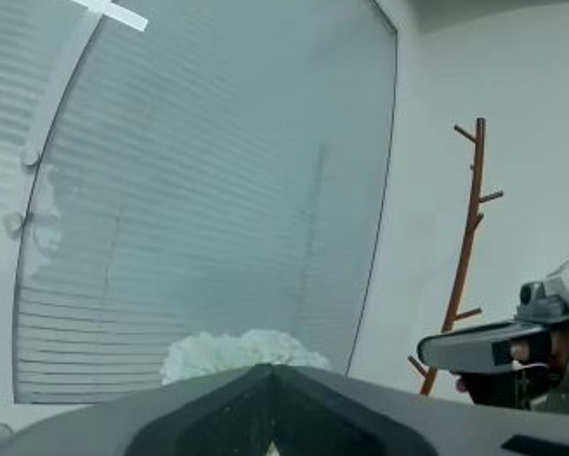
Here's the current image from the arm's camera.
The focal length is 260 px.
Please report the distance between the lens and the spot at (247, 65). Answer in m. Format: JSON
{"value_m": 0.604}
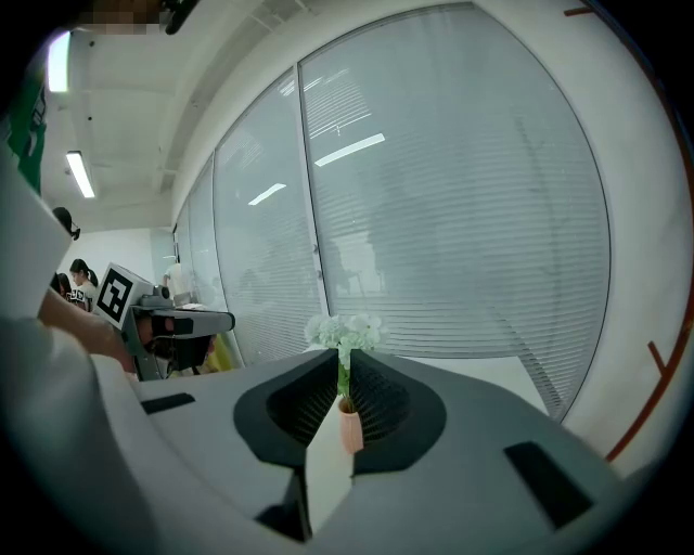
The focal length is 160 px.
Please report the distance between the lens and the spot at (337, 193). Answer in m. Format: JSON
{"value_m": 0.591}
